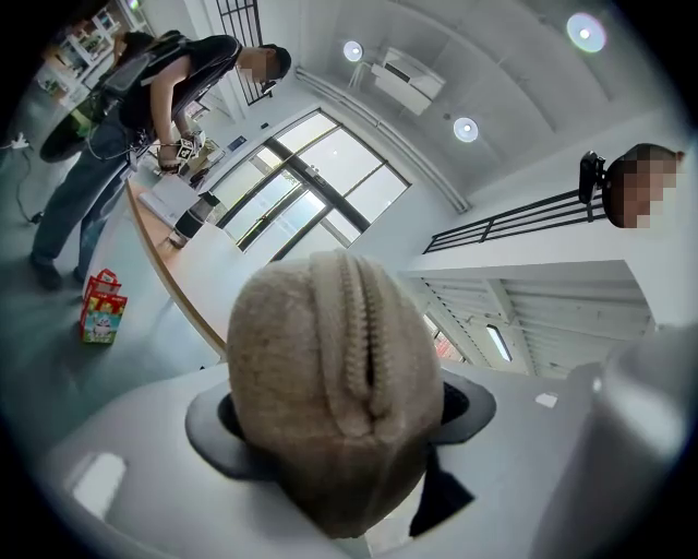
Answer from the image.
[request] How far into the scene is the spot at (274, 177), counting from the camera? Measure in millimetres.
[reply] about 3300mm
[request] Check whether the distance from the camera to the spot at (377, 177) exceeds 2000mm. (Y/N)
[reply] Y
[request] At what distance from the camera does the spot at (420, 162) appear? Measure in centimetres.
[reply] about 326.9cm
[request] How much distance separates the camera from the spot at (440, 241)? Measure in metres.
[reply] about 3.299m
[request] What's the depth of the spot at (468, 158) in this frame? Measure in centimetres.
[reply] about 307.6cm
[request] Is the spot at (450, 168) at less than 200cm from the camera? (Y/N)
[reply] N
